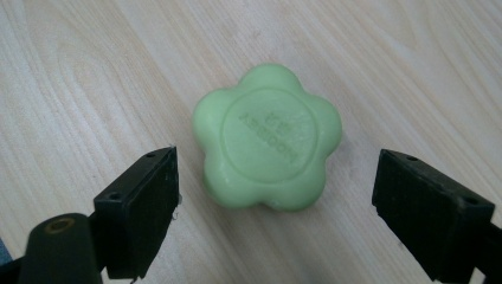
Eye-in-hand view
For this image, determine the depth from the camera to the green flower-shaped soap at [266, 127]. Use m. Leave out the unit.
0.104
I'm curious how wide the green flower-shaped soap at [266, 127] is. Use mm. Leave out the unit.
61
